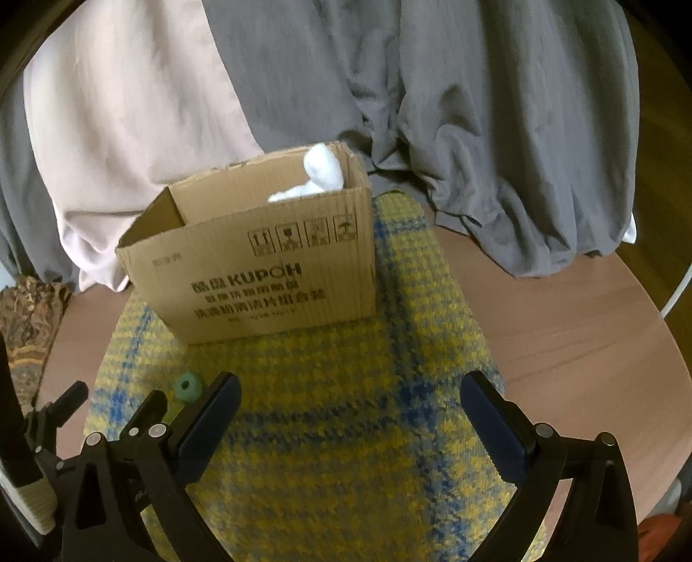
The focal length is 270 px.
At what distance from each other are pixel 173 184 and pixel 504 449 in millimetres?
388

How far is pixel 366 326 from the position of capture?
0.920 feet

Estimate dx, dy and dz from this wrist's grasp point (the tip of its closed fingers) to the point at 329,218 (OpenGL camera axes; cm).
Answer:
(-1.6, 9.3, -5.7)

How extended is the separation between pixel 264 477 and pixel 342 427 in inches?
3.25

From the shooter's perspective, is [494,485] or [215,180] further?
[215,180]

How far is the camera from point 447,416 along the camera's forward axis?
0.671 ft

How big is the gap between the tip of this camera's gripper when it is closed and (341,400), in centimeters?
11.2

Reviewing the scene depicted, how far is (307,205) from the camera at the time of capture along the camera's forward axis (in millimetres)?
176

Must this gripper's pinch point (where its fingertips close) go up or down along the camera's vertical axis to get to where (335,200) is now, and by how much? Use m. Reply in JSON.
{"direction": "up", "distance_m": 0.103}

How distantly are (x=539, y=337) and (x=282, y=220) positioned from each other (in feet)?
0.97

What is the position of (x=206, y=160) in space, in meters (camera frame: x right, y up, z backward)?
(-0.232, 0.220, -0.343)

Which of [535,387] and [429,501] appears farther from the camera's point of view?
[535,387]

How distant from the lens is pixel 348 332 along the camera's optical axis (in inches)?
10.93

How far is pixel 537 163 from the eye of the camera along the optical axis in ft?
0.78

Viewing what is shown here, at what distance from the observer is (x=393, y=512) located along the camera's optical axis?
153 millimetres

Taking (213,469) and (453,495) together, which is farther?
(213,469)

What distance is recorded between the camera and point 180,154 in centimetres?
31.2

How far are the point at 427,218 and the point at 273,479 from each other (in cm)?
40.7

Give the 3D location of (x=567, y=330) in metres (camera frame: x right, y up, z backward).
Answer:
(0.272, -0.041, -0.251)

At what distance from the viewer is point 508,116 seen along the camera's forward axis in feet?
0.92

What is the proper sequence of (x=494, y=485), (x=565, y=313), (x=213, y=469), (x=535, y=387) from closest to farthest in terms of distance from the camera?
(x=494, y=485) < (x=213, y=469) < (x=535, y=387) < (x=565, y=313)

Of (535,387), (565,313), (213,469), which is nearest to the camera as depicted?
(213,469)

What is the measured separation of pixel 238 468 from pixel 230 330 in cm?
14.3

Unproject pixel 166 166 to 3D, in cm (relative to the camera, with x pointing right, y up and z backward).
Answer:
(-30.0, 21.4, -32.1)

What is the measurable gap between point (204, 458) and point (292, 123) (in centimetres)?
41.2

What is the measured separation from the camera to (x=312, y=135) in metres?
0.34

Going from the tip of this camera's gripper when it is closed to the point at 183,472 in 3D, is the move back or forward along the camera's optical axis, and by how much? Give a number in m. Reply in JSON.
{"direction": "back", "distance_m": 0.074}
